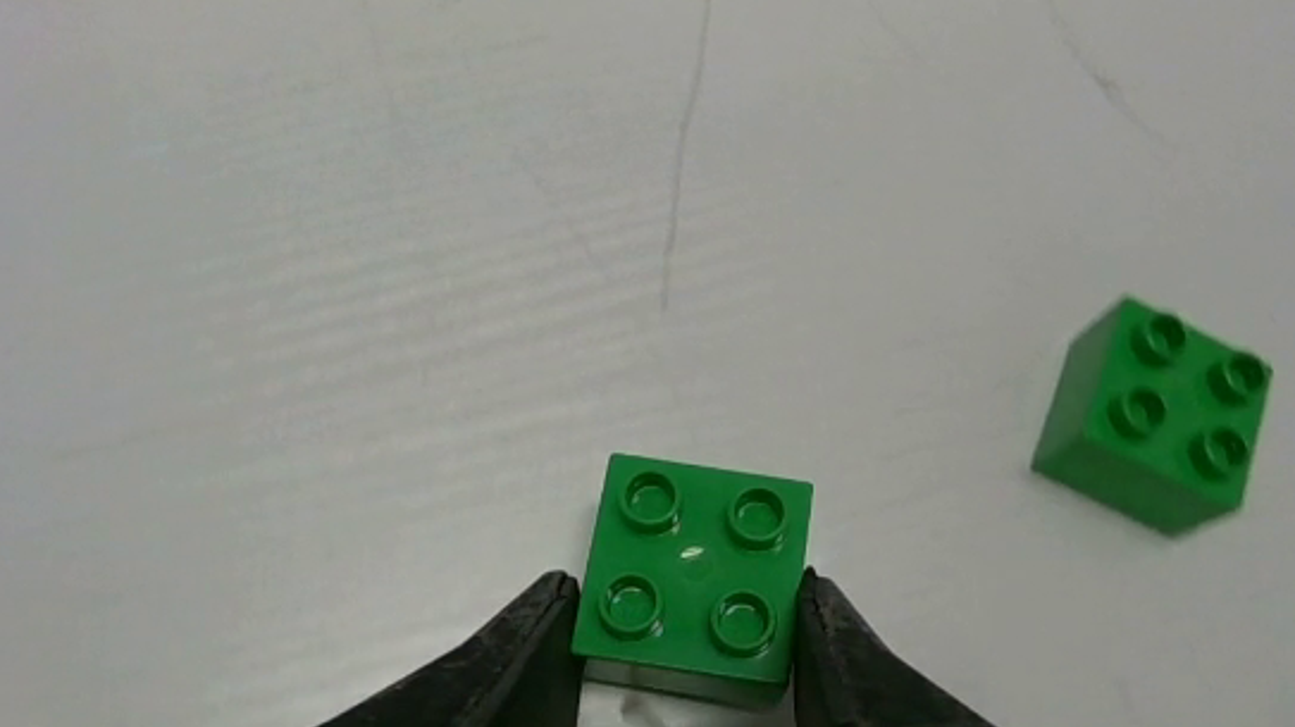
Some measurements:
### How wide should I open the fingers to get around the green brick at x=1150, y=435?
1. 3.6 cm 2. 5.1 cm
1. 3.6 cm

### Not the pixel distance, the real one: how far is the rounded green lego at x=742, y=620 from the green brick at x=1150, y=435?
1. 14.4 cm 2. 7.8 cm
2. 7.8 cm

